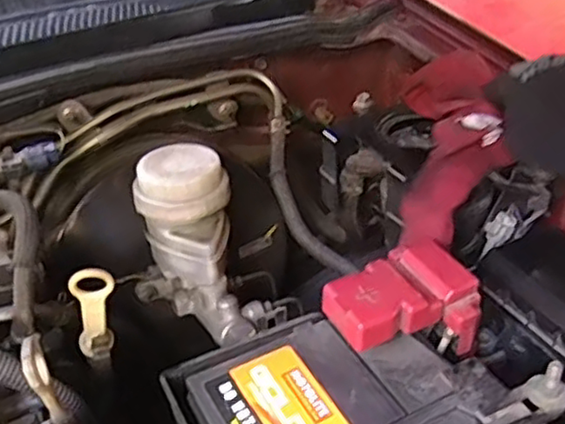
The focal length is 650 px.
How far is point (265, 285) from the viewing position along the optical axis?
2.079 feet

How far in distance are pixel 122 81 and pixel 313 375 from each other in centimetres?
33.6

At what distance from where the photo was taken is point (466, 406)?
403mm

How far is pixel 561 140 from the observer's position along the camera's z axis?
60.4 centimetres

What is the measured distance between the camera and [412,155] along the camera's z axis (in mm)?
564

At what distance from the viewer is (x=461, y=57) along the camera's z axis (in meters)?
0.563

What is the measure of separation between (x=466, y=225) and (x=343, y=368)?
215 millimetres

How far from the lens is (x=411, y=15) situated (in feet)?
2.313

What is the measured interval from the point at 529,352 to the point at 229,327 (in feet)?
0.774

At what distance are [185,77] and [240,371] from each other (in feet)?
1.046

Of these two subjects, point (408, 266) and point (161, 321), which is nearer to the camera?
point (408, 266)

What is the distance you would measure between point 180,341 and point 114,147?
208mm

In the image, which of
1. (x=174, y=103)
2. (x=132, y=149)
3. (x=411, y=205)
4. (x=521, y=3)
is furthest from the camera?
(x=521, y=3)

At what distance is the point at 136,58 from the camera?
0.599 metres

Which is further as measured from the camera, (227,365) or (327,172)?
(327,172)

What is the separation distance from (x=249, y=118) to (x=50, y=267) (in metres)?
0.256

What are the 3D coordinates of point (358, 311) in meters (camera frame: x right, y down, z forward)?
(0.050, 0.065, 0.427)

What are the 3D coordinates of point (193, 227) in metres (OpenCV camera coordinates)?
(-0.075, 0.013, 0.550)

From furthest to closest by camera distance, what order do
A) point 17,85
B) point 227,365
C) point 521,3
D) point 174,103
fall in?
point 521,3 → point 174,103 → point 17,85 → point 227,365

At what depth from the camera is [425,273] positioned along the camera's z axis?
458 mm

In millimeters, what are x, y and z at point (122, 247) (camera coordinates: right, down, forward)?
(-167, 37, 682)

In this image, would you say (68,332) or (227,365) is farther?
(68,332)

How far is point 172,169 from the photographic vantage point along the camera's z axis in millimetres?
547
